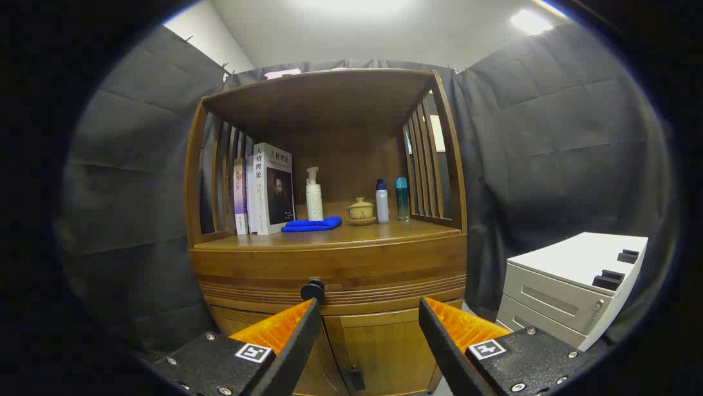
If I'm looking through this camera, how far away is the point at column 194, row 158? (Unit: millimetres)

359 millimetres.

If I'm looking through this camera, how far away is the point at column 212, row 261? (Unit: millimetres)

330 millimetres.

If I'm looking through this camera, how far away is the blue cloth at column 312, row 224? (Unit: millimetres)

547 millimetres.

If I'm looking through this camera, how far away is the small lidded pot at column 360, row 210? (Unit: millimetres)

576 millimetres.

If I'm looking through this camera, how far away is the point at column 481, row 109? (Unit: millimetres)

1066 millimetres.

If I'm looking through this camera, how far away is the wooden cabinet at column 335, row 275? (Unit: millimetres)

326 millimetres.

